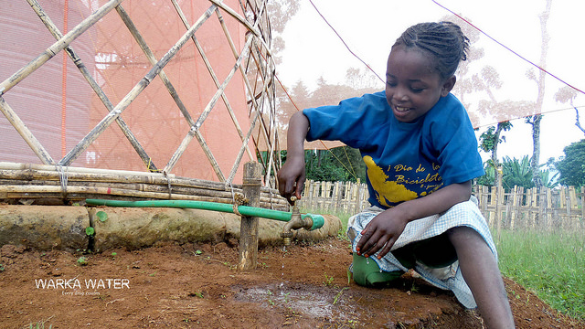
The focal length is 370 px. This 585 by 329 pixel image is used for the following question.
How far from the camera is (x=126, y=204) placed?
1.96 meters

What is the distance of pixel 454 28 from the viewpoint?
50.5 inches

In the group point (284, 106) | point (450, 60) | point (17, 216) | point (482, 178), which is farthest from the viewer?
point (482, 178)

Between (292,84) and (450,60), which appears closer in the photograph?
(450,60)

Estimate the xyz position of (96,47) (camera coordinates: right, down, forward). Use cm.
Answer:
(-125, -75, 235)

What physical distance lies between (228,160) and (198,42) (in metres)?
0.92

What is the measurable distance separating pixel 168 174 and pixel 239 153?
751mm

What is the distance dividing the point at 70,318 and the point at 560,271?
2990 millimetres

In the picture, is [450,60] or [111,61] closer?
[450,60]

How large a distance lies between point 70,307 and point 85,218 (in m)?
0.72

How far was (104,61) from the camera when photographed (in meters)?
2.35

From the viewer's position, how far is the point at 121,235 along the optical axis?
71.1 inches

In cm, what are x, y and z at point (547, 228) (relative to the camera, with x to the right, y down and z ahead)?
(402, 101, 577)

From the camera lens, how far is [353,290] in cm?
149

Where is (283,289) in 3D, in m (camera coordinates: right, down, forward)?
(-0.03, 0.48, 1.40)

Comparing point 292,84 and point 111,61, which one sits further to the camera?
point 292,84

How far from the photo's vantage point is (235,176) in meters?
2.95

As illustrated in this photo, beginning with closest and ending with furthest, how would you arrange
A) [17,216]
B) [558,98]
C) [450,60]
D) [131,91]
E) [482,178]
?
1. [450,60]
2. [17,216]
3. [131,91]
4. [558,98]
5. [482,178]

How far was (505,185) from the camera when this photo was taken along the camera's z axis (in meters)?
16.1

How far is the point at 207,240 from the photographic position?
2.14 meters

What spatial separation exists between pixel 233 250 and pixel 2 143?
54.6 inches

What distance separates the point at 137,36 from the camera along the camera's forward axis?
7.09 ft

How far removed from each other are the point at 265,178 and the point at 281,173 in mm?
2168
